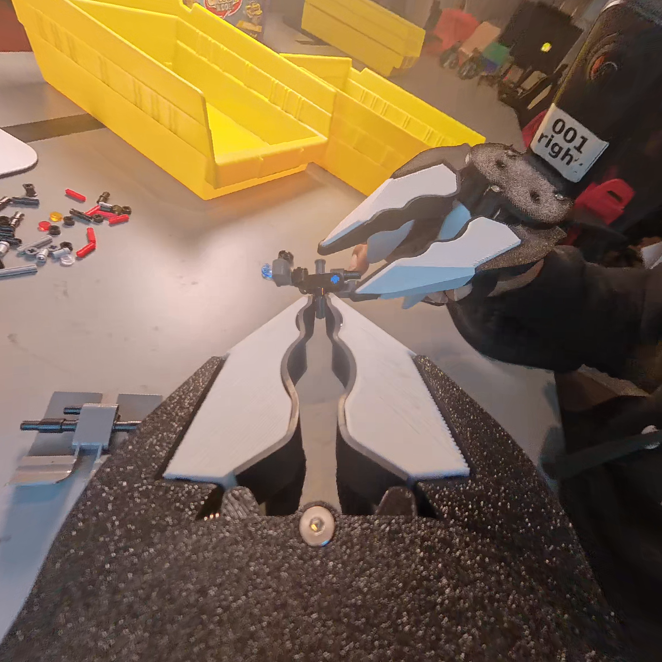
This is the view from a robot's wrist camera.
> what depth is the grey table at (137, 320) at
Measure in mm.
220 mm
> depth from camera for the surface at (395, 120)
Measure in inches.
21.9 in
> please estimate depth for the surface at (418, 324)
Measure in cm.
32.8 cm
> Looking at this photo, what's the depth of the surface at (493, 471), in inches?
2.6 in
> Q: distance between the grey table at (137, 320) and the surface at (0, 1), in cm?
244.8 cm
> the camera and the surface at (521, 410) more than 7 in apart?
yes
